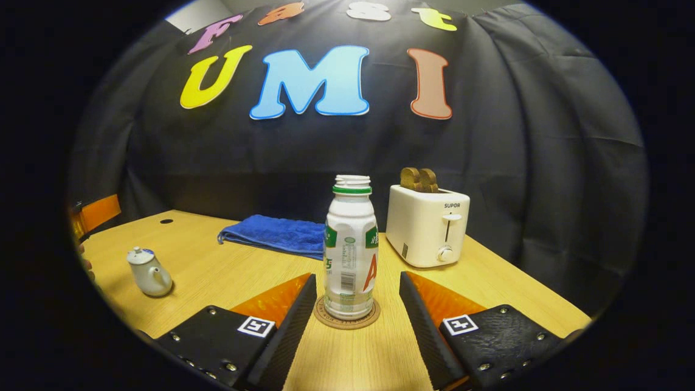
depth at the surface at 317,60 = 442 millimetres
depth to the surface at 343,92 = 466 millimetres
camera range to the surface at 339,59 = 439 millimetres
